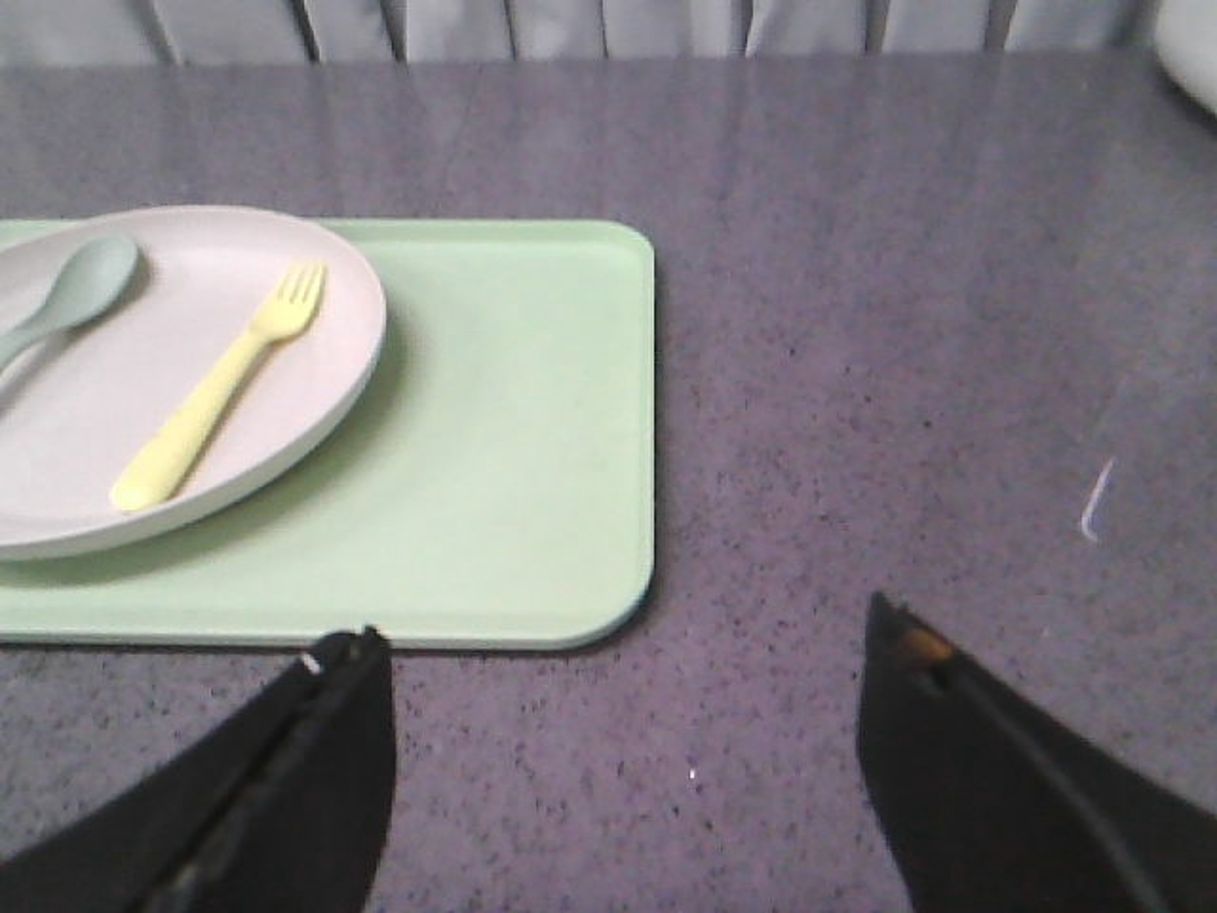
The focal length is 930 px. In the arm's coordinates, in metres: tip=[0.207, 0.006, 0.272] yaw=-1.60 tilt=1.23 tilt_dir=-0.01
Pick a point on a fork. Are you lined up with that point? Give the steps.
Fork: pixel (154, 474)
Spot straight below the gripper: below the picture
Gap right in the picture ~ -0.186 m
Gap up in the picture ~ 0.201 m
Picture right, in the arm's axes = (cos(yaw), sin(yaw)) = (cos(-1.60), sin(-1.60)) = (-0.029, -1.000)
Picture up, in the arm's axes = (-sin(yaw), cos(yaw)) = (1.000, -0.029)
Move = gap right * picture right + gap up * picture up = -0.186 * (-0.029, -1.000) + 0.201 * (1.000, -0.029) = (0.206, 0.180) m
Target = tip + move = (0.207, 0.006) + (0.206, 0.180) = (0.413, 0.186) m
Distance to move = sqrt(0.206**2 + 0.180**2) = 0.274 m
Lined up (within 0.02 m)? 0.274 >= 0.02, so no
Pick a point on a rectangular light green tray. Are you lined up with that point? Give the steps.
Rectangular light green tray: pixel (476, 508)
Spot straight below the gripper: below the picture
Gap right in the picture ~ -0.061 m
Gap up in the picture ~ 0.186 m
Picture right, in the arm's axes = (cos(yaw), sin(yaw)) = (cos(-1.60), sin(-1.60)) = (-0.029, -1.000)
Picture up, in the arm's axes = (-sin(yaw), cos(yaw)) = (1.000, -0.029)
Move = gap right * picture right + gap up * picture up = -0.061 * (-0.029, -1.000) + 0.186 * (1.000, -0.029) = (0.188, 0.056) m
Target = tip + move = (0.207, 0.006) + (0.188, 0.056) = (0.395, 0.062) m
Distance to move = sqrt(0.188**2 + 0.056**2) = 0.196 m
Lined up (within 0.02 m)? 0.196 >= 0.02, so no
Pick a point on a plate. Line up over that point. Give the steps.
Plate: pixel (96, 388)
Spot straight below the gripper: below the picture
Gap right in the picture ~ -0.235 m
Gap up in the picture ~ 0.260 m
Picture right, in the arm's axes = (cos(yaw), sin(yaw)) = (cos(-1.60), sin(-1.60)) = (-0.029, -1.000)
Picture up, in the arm's axes = (-sin(yaw), cos(yaw)) = (1.000, -0.029)
Move = gap right * picture right + gap up * picture up = -0.235 * (-0.029, -1.000) + 0.260 * (1.000, -0.029) = (0.267, 0.227) m
Target = tip + move = (0.207, 0.006) + (0.267, 0.227) = (0.474, 0.233) m
Distance to move = sqrt(0.267**2 + 0.227**2) = 0.350 m
Lined up already (within 0.02 m)? 0.350 >= 0.02, so no
